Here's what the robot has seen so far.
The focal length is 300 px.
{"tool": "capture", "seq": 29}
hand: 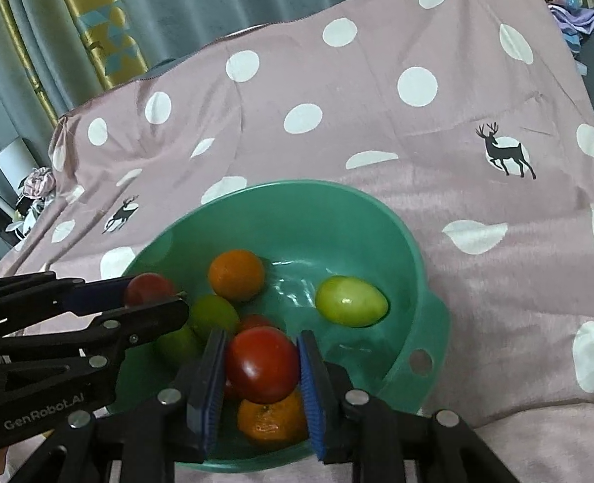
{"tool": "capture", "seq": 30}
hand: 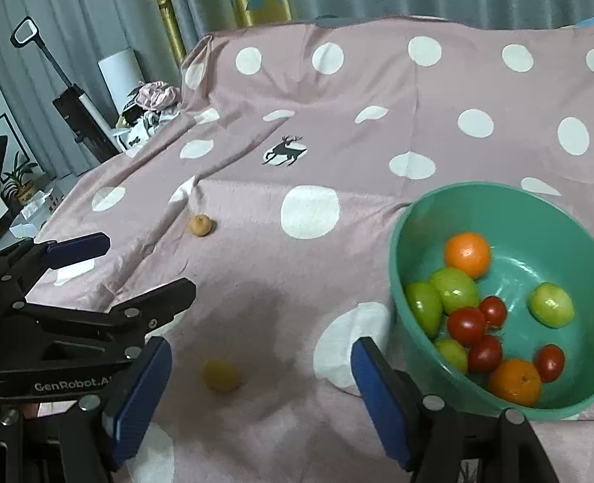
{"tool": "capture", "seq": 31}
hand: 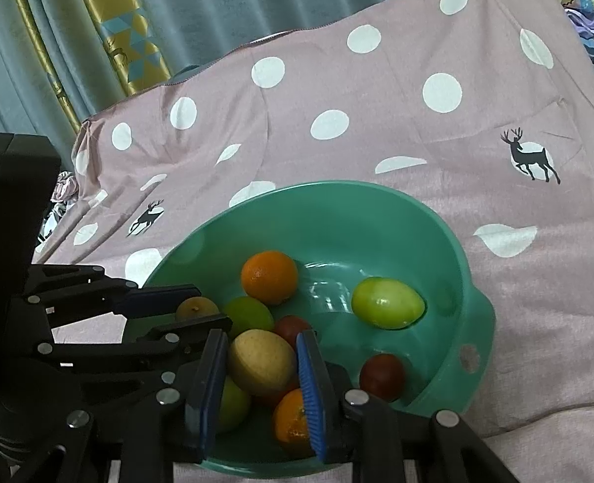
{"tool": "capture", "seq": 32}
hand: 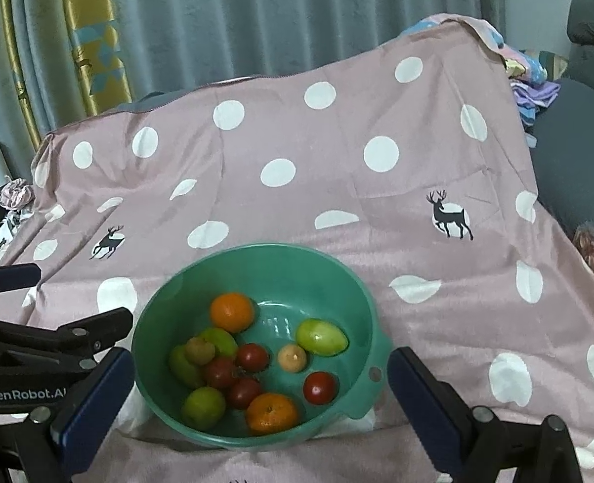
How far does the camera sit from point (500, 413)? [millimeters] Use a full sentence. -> Looking through the camera, point (500, 413) is about 202 millimetres away.
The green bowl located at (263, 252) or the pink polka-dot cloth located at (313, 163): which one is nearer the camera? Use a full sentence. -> Weighing the green bowl located at (263, 252) against the pink polka-dot cloth located at (313, 163) for camera distance, the nearer is the green bowl.
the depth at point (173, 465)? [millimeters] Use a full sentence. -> The camera's distance to point (173, 465) comes out to 169 millimetres.
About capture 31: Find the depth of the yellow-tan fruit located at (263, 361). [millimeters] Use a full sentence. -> The photo places the yellow-tan fruit located at (263, 361) at a depth of 105 millimetres.
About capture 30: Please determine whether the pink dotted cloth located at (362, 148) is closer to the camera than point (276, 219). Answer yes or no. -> no
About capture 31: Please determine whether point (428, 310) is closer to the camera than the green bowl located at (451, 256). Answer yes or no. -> no
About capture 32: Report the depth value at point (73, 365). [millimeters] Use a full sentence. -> Relative to the camera, point (73, 365) sits at a depth of 87 millimetres.
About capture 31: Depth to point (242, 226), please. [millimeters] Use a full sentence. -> Measured from the camera, point (242, 226) is 248 millimetres away.
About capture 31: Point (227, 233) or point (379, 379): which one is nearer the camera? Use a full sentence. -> Depth-wise, of point (227, 233) and point (379, 379), the nearer is point (379, 379).
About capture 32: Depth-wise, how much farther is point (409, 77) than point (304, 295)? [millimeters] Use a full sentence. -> Relative to the camera, point (409, 77) is deeper than point (304, 295) by 191 millimetres.
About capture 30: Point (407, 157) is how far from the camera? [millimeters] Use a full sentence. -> From the lens, point (407, 157) is about 417 millimetres away.
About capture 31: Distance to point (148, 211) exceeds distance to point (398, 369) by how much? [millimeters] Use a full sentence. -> The depth of point (148, 211) exceeds that of point (398, 369) by 335 millimetres.
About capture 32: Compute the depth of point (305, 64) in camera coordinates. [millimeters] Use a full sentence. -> Point (305, 64) has a depth from the camera of 912 millimetres.
